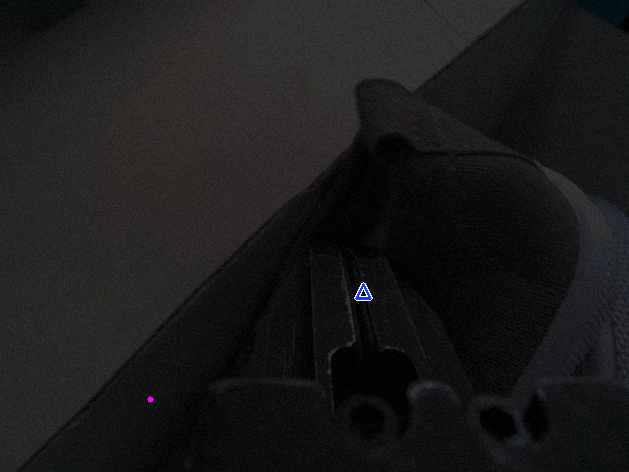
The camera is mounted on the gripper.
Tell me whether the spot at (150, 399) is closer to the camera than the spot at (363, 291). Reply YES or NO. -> NO
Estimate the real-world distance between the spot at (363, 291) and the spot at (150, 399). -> around 8.0 centimetres
